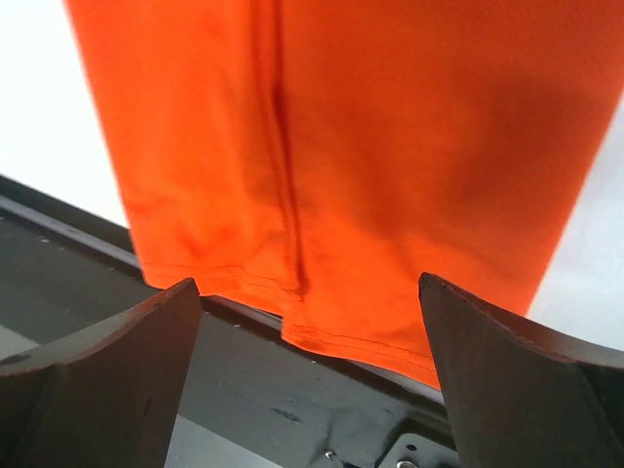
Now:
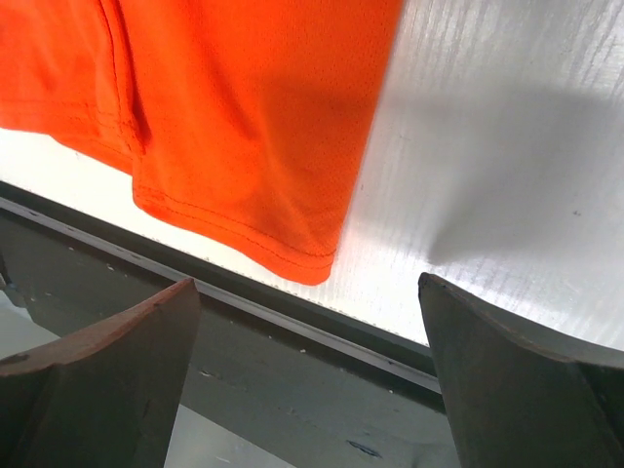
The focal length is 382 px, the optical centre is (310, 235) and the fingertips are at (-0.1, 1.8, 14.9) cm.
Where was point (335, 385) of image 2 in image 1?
[265, 357]
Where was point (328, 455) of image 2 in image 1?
[253, 423]
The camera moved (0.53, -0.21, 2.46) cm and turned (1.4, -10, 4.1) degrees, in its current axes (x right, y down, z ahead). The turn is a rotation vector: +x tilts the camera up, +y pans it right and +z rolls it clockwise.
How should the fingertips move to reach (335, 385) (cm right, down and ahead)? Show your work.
Same point in image 1: (265, 357)
Lens distortion: small
With the camera's turn undone = (265, 357) rotated by (-1.4, 10, -4.1) degrees = (341, 367)
Parallax in y = 367 - 385 = -18 px
Pixels from centre = 367 - 235 = 132 px
Depth = (focal length × move down - pixels from centre × move ahead) / parallax = (382 × (-0.21) - 132 × 2.46) / (-18) = (-80.22 - 324.72) / (-18) = -404.94 / (-18) = 22.5 cm
Right of the camera = (x - centre x) × depth / focal length = (335 - 310) × 22.5 / 382 = 1.5 cm
Down from the camera = (y - centre y) × depth / focal length = (385 - 235) × 22.5 / 382 = 8.8 cm
Offset = (right, down, depth) - fingertips = (1.5, 8.8, 22.5) - (-0.1, 1.8, 14.9) = (1.6, 7.0, 7.6) cm
Would closing now pinch that exact spot? no
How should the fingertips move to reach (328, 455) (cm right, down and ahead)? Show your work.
Same point in image 1: (253, 423)
Lens distortion: small
With the camera's turn undone = (253, 423) rotated by (-1.4, 10, -4.1) degrees = (334, 434)
Parallax in y = 434 - 455 = -21 px
Pixels from centre = 434 - 235 = 199 px
Depth = (focal length × move down - pixels from centre × move ahead) / parallax = (382 × (-0.21) - 199 × 2.46) / (-21) = (-80.22 - 489.54) / (-21) = -569.76 / (-21) = 27.1 cm
Right of the camera ≈ 1.3 cm
Down from the camera ≈ 15.8 cm
Offset = (right, down, depth) - fingertips = (1.3, 15.8, 27.1) - (-0.1, 1.8, 14.9) = (1.4, 14.0, 12.2) cm
Would closing now pinch that exact spot? no
